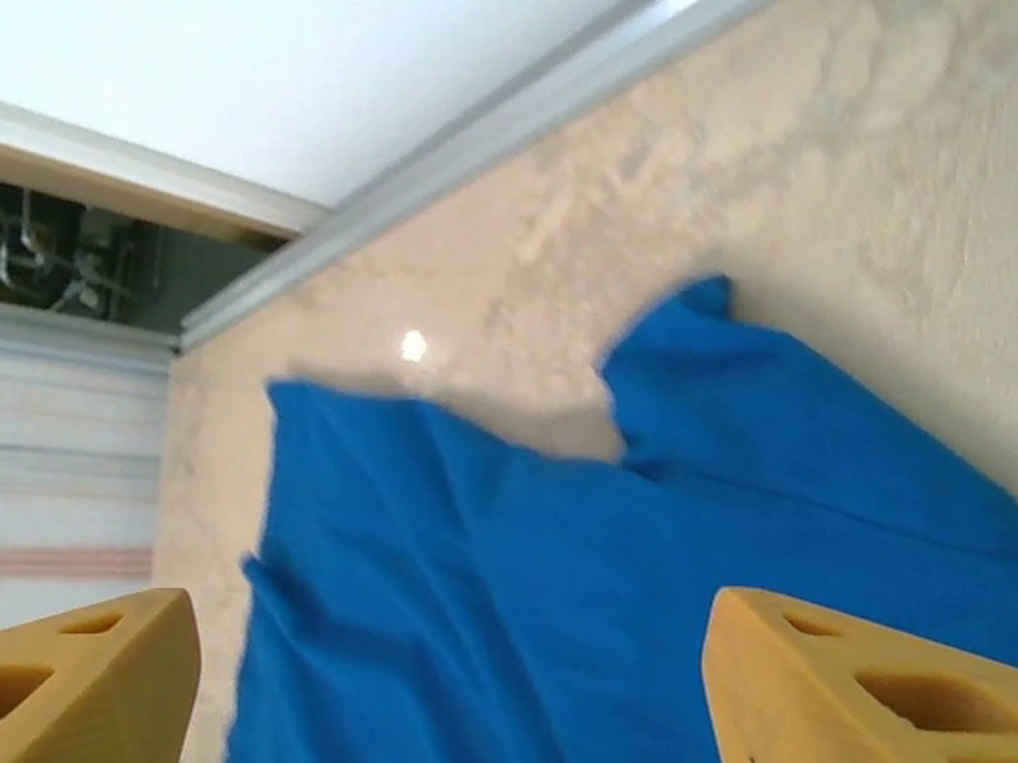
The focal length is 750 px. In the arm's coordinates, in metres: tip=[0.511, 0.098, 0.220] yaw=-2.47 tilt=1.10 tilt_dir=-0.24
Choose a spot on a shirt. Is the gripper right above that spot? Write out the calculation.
Shirt: at (604, 550)
Where the gripper would land: (990, 608)
Error right in the image ≈ -0.140 m
Error up in the image ≈ 0.023 m
Image right, in the arm's axes = (cos(yaw), sin(yaw)) = (cos(-2.47), sin(-2.47)) = (-0.783, -0.622)
Image up, in the arm's axes = (-sin(yaw), cos(yaw)) = (0.622, -0.783)
Move = error right × image right + error up × image up = -0.140 × (-0.783, -0.622) + 0.023 × (0.622, -0.783) = (0.124, 0.069) m
Target = tip + move = (0.511, 0.098) + (0.124, 0.069) = (0.635, 0.167) m
Distance to move = √(0.124² + 0.069²) = 0.142 m
Lined up (within 0.02 m)? 0.142 ≥ 0.02, so no
